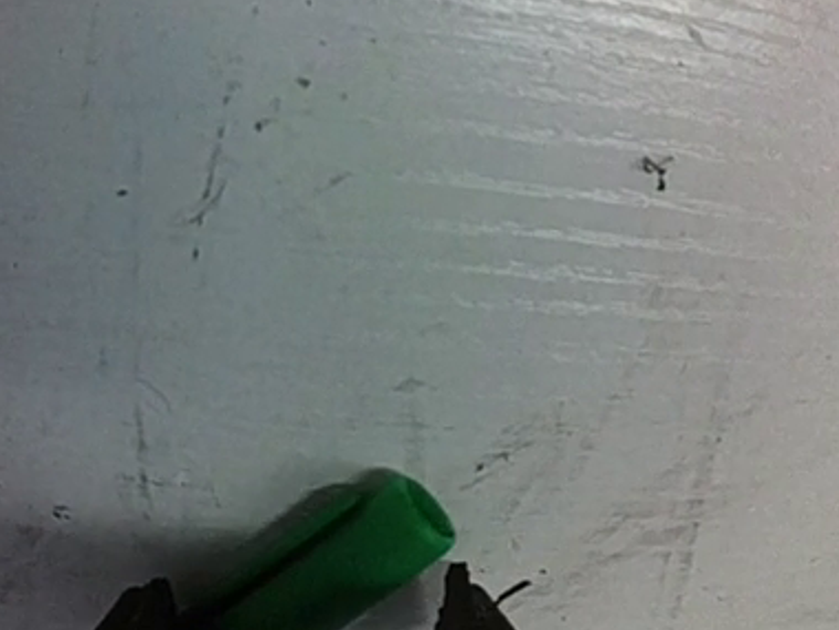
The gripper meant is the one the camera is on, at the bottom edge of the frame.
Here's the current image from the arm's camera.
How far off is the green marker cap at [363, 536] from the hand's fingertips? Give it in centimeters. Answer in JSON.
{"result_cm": 1.6}
